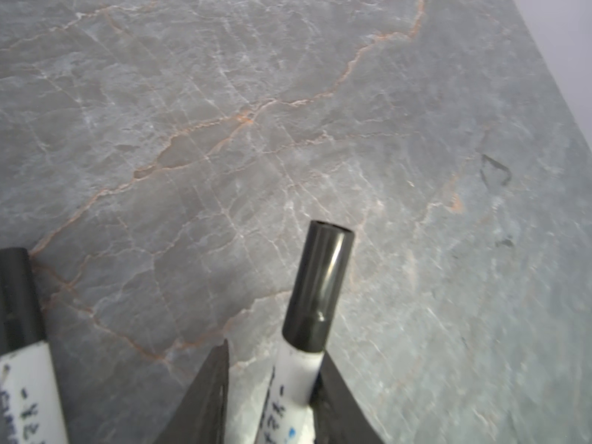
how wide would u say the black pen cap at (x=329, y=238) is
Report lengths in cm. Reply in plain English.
The breadth of the black pen cap at (x=329, y=238) is about 1.2 cm.
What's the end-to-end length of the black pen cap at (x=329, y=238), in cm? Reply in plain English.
The maximum extent of the black pen cap at (x=329, y=238) is roughly 3.4 cm.
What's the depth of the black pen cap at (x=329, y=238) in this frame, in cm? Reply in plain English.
In this image, the depth of the black pen cap at (x=329, y=238) is roughly 6.8 cm.
